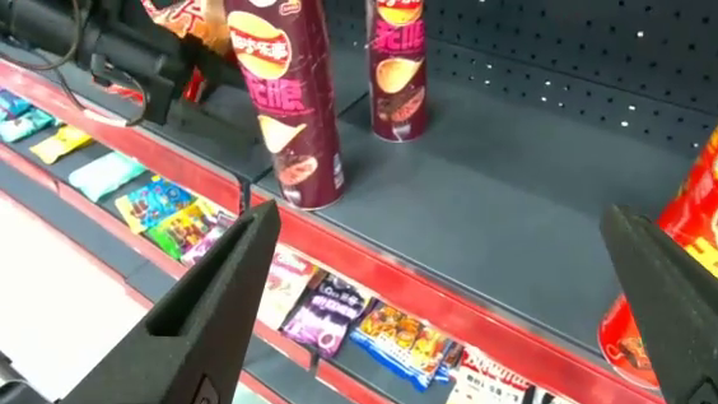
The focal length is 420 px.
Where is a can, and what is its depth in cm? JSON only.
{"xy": [278, 32], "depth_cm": 27.7}
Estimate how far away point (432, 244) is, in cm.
37.6
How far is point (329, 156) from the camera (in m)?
0.363
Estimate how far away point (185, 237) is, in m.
0.905
